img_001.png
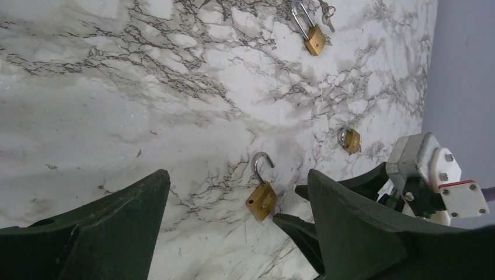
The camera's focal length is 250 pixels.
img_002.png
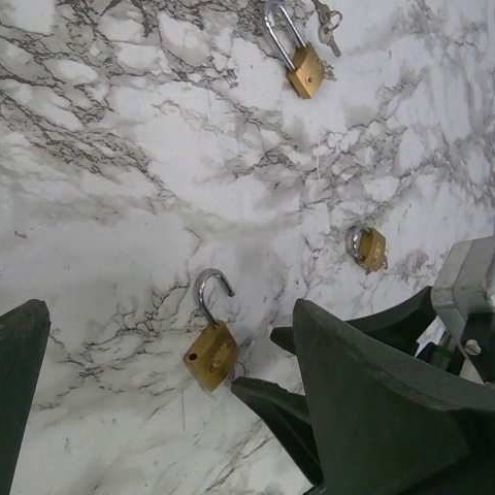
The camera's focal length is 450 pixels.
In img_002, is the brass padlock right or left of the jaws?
Right.

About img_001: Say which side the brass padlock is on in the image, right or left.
Right.

